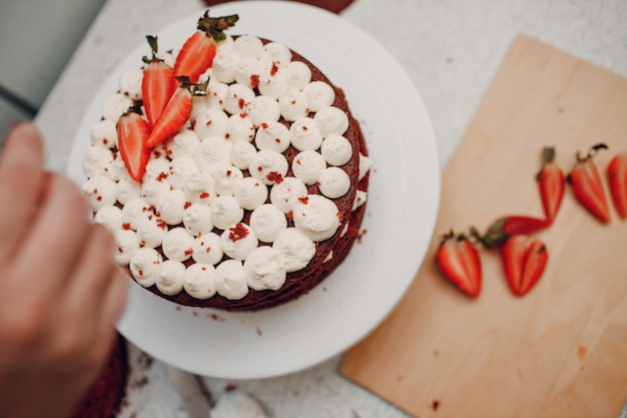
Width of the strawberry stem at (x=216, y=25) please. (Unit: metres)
0.026 m
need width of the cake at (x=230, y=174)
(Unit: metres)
0.179 m
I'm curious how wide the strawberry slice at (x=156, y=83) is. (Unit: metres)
0.023 m
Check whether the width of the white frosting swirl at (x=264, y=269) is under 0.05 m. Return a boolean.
true
